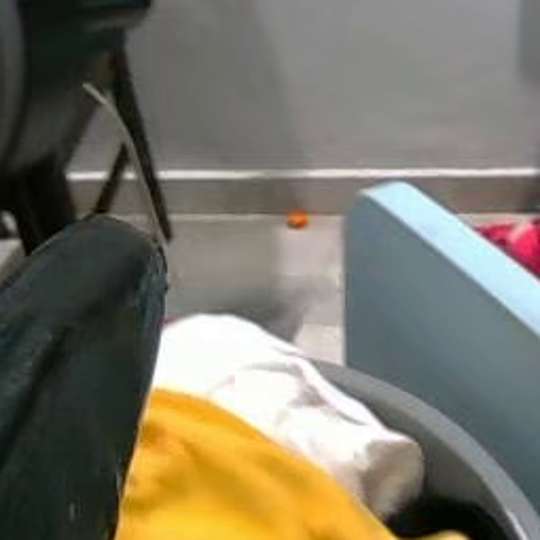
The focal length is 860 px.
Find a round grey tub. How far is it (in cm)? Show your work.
Location: (462, 471)
Edges: (439, 495), (485, 451)
Size in the image = √((485 - 439)² + (495 - 451)²) = 64 px
Actual size ≈ 3.1 cm
Distance from the camera = focal length × actual size / size in the image = 860 × 3.1 / 64 = 41.7 cm
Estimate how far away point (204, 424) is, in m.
0.326
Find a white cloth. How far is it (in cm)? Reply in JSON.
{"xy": [223, 361], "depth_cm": 40.5}
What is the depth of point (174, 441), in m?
0.303
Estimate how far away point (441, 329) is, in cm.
46.3
